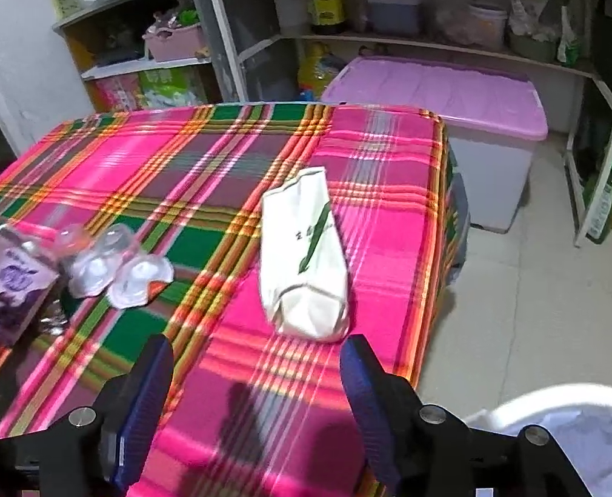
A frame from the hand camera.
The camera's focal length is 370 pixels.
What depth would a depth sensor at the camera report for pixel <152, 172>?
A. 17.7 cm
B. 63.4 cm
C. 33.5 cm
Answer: C
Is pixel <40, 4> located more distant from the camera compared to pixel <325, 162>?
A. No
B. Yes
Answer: B
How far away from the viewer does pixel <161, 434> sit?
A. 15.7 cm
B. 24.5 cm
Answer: A
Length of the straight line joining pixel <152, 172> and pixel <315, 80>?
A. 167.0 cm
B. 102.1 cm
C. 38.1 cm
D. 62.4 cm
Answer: B
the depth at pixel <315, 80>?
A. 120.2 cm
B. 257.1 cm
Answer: A
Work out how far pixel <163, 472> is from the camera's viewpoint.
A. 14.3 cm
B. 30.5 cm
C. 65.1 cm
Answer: A
